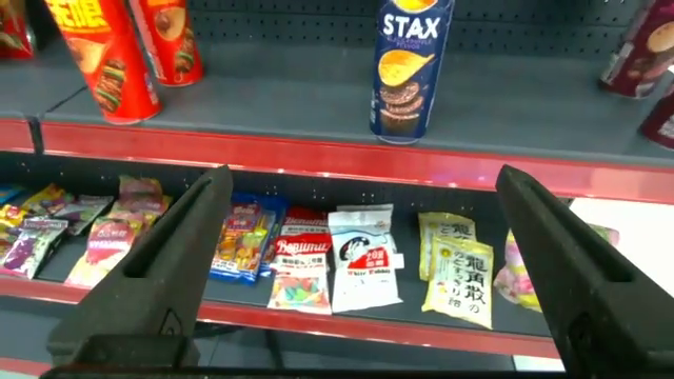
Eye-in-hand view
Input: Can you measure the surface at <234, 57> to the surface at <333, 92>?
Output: Roughly 21.3 cm.
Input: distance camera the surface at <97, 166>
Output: Roughly 90.1 cm.
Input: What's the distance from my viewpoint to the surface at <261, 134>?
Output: Roughly 39.6 cm.
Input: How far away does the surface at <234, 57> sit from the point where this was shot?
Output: Roughly 57.9 cm.
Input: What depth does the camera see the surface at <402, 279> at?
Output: Roughly 73.6 cm.
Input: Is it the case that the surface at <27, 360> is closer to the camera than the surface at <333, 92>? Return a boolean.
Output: False
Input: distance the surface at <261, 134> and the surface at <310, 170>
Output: Roughly 6.9 cm.
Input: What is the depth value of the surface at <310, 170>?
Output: Roughly 40.2 cm.
